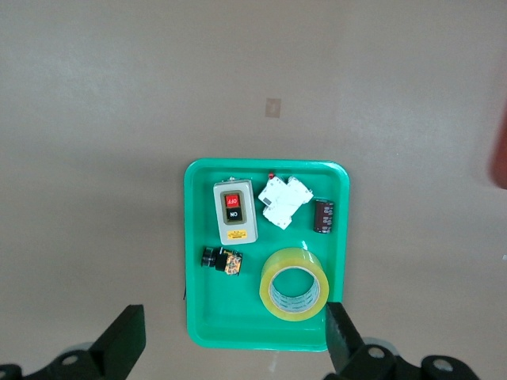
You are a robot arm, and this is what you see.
By my estimate, the tape is 507 millimeters from the camera.
The width across the tape works out to 108 millimeters.
